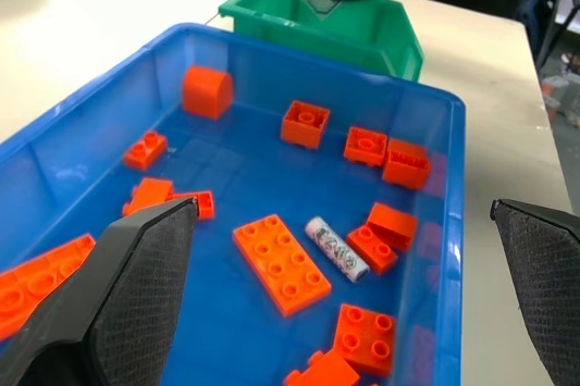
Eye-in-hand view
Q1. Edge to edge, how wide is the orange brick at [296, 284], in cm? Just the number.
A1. 2.9

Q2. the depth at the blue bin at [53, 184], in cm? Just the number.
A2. 23.0

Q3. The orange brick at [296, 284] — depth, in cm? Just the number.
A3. 22.1

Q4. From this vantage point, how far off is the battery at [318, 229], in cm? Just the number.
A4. 25.2

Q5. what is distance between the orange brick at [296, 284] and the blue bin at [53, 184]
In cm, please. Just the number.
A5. 14.2

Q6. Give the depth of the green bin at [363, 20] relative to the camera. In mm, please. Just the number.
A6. 409

